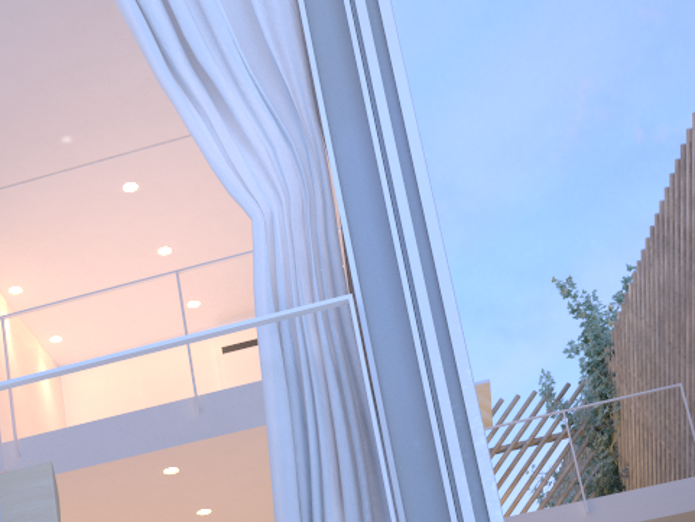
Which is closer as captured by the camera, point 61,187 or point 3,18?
point 3,18

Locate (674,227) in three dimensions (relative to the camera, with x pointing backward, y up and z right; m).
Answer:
(-6.33, 0.12, 1.60)

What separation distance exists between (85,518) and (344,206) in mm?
2633

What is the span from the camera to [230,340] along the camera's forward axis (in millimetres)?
5720

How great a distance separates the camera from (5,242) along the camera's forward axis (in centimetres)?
492

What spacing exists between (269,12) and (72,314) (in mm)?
3200

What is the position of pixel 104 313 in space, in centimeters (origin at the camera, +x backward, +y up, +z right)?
(-550, -23, -109)

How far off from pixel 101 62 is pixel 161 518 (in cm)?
162

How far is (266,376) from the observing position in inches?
83.9

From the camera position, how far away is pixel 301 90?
2.44 m

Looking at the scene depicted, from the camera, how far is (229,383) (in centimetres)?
561

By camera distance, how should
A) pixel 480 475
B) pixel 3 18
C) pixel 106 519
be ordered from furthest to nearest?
pixel 106 519 → pixel 3 18 → pixel 480 475

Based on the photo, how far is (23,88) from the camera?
4.26 m

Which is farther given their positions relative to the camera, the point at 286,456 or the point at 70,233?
the point at 70,233

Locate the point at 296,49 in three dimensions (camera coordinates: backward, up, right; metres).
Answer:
(-2.47, 0.37, -0.10)

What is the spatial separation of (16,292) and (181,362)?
87 cm

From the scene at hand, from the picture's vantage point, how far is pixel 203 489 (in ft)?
14.4

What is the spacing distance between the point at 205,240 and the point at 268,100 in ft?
9.20

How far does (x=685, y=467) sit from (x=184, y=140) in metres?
3.37

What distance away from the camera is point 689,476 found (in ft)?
21.0

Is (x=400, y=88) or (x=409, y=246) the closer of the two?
(x=409, y=246)

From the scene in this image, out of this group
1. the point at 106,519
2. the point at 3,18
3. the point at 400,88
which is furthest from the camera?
the point at 106,519

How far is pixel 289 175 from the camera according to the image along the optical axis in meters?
2.35
